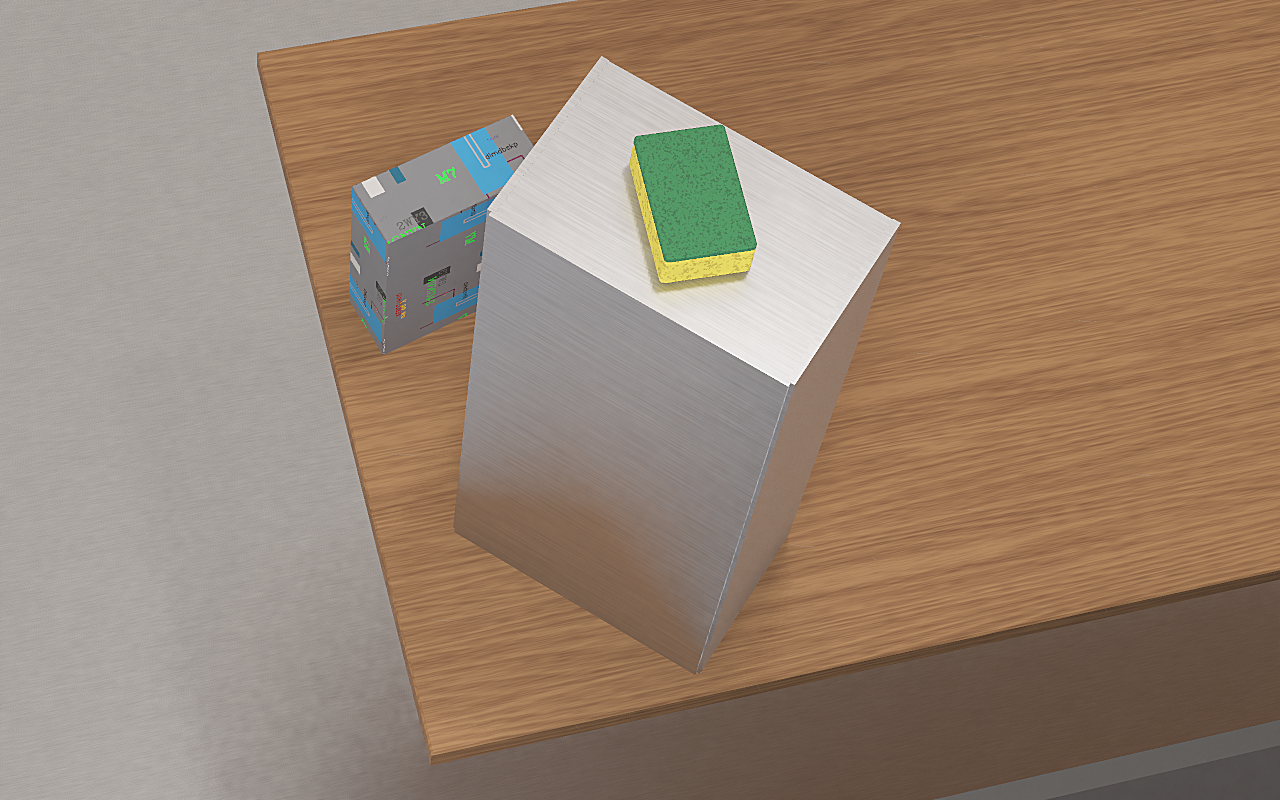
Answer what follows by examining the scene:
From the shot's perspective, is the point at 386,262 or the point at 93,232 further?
the point at 93,232

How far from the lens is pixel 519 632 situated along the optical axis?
257.8 cm

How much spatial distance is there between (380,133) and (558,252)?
73.9 cm

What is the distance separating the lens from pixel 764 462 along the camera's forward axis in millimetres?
2193

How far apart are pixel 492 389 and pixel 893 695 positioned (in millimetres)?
1246

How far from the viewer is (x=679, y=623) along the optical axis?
8.223 feet

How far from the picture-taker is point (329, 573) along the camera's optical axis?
3450mm

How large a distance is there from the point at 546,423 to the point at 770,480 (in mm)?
199

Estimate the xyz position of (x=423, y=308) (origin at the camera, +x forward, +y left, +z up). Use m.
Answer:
(2.654, 0.201, 0.085)

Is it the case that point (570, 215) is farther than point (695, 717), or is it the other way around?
point (695, 717)

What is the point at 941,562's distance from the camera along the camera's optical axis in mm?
2653

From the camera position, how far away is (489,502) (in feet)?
8.274

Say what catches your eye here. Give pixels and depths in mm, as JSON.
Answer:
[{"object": "box", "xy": [428, 233], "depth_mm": 2532}]

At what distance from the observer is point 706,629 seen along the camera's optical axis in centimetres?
248.6

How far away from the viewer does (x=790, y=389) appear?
6.837 ft

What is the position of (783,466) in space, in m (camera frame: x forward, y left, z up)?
(2.298, -0.115, -0.053)

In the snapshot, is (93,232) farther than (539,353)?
Yes

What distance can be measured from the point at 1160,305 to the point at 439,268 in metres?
0.722
